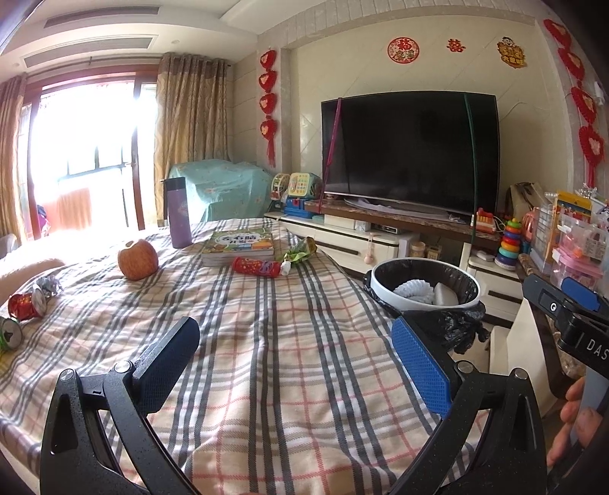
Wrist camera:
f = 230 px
Tell me the distance from the viewpoint to the spot at [191, 251]. A rough figure will do. 0.6m
depth from camera for the spot at [243, 71]
A rough figure will do. 2.3m
What's the length of the vector from the spot at [321, 68] to the spot at [191, 251]? A rough figure will do. 2.0m
I'd like the distance from the camera to the spot at [386, 178]. A rough figure will do. 1.4m
How far is the spot at [284, 64] from where the picture was taken? A rough figure will do. 1.7m
